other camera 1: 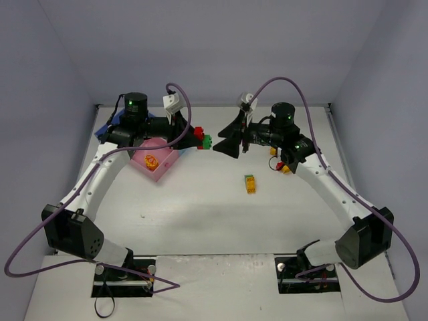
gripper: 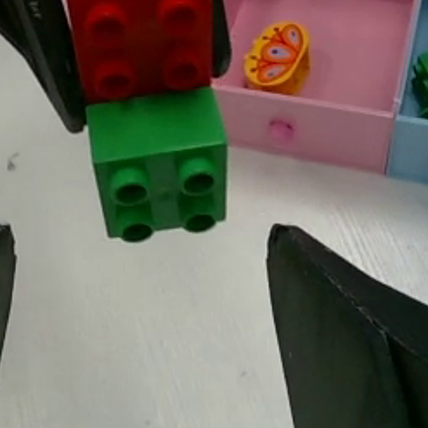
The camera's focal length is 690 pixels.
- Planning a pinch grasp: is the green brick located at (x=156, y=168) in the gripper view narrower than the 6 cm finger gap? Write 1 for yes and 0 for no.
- 1
